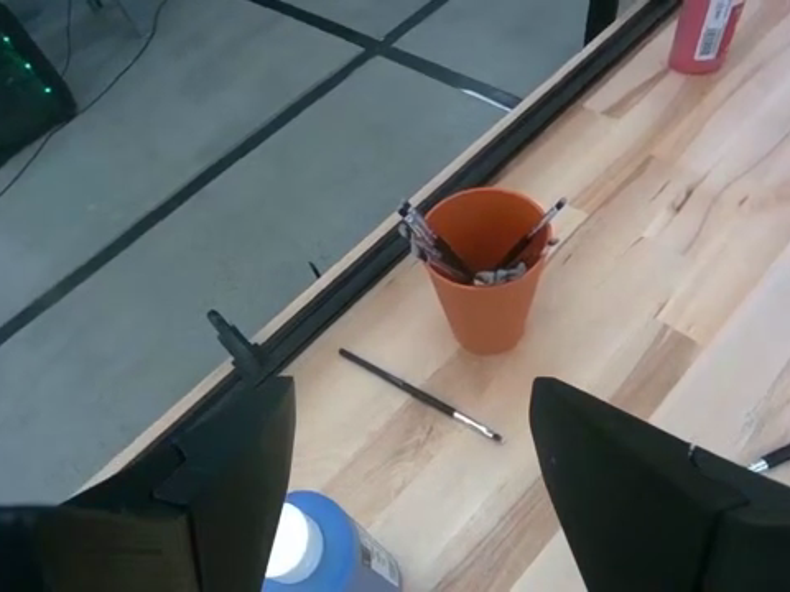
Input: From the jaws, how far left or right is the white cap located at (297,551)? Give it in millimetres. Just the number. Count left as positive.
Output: 39
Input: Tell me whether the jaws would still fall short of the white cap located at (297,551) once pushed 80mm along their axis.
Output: no
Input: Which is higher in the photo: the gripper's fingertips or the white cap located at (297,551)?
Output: the gripper's fingertips
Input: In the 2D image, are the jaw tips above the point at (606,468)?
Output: yes
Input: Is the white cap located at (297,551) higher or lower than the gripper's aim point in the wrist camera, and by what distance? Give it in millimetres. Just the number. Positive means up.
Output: -99
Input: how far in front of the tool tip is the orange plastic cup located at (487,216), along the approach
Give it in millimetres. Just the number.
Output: 263
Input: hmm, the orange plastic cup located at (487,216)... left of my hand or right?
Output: right
